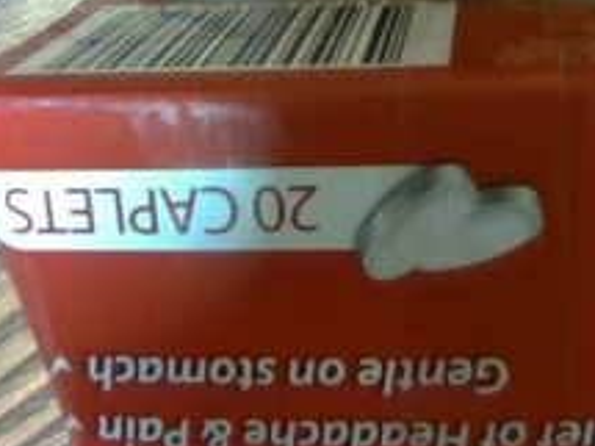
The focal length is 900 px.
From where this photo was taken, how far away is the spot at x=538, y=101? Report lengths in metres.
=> About 0.053 m from the camera.
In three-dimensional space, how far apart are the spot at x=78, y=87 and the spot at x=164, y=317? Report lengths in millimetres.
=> About 17 mm, straight-line.
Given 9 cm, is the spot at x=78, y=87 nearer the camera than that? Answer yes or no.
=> yes
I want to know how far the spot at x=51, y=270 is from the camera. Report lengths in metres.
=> Around 0.066 m.
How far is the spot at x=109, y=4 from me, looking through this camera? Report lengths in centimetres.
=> I'd estimate 8.2 cm.
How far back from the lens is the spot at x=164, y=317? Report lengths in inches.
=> About 2.6 in.
